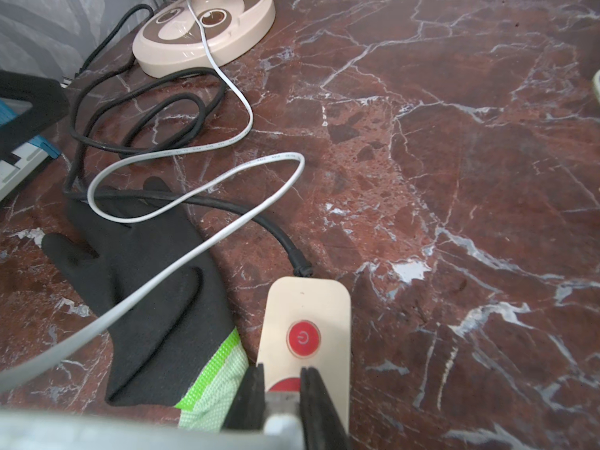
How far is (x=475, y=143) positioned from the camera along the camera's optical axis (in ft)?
0.712

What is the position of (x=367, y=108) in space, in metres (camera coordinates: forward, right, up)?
(0.257, 0.062, 0.102)

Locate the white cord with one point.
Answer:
(196, 250)

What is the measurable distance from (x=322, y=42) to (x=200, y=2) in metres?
0.193

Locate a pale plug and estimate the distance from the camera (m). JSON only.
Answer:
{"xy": [281, 401], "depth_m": 0.078}

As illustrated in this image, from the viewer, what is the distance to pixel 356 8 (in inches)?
13.91

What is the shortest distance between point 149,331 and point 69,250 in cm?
10.9

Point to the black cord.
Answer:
[237,210]

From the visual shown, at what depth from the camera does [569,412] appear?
133mm

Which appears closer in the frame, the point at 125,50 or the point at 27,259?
the point at 27,259

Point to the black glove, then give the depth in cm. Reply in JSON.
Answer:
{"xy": [161, 320], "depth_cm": 16.2}

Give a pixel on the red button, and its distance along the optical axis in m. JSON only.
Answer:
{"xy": [303, 338], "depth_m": 0.135}

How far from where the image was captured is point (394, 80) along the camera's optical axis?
0.270 metres

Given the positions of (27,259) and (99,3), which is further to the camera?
(99,3)

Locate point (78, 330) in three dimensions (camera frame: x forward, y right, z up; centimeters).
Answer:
(18.8, -16.7, -7.4)

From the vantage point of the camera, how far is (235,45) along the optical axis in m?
0.335

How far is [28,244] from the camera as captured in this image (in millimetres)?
242

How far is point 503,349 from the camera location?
0.486 ft

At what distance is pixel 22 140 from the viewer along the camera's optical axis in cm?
12.9

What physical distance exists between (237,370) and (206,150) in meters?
0.198

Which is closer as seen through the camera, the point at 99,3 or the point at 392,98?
the point at 392,98

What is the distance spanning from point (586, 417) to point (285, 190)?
20.0 centimetres
